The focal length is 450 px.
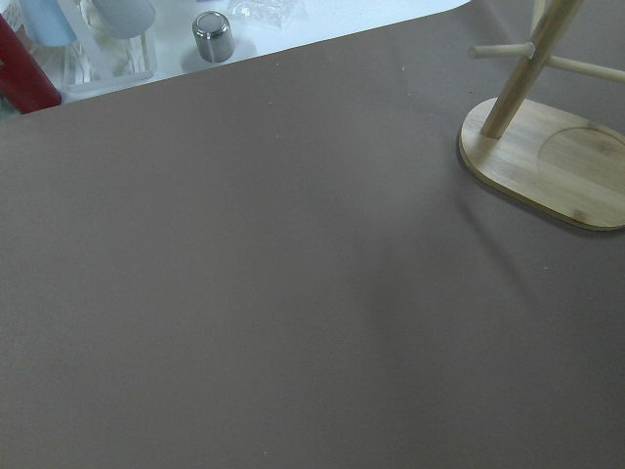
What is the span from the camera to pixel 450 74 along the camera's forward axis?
57.6cm

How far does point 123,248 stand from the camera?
19.02 inches

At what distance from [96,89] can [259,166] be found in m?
0.346

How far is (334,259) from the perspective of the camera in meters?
0.477

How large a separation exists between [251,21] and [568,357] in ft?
2.180

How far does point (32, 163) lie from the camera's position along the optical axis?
20.76 inches

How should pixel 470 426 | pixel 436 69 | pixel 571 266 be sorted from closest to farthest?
pixel 470 426 < pixel 571 266 < pixel 436 69

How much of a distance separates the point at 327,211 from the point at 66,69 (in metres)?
0.500

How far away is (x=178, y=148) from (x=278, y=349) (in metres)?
0.265

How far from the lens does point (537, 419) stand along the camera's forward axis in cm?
41.2

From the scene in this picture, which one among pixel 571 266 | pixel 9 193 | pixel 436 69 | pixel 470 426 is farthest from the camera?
pixel 436 69

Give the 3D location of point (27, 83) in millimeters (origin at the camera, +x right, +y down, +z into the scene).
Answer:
(-397, -214, 630)

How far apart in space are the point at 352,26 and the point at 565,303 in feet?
1.764

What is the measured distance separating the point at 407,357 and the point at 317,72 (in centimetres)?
36.5

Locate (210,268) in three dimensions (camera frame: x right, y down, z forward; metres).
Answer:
(-0.107, 0.032, 0.474)

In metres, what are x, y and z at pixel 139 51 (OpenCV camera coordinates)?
(-0.274, -0.293, 0.716)

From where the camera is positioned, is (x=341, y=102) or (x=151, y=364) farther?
(x=341, y=102)

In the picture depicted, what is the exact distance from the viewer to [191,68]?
70.8 centimetres

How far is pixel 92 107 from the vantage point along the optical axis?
56.0 cm

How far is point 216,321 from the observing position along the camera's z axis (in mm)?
451

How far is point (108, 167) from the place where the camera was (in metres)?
0.524

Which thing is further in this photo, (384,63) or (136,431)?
(384,63)

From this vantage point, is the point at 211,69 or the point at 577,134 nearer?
the point at 577,134
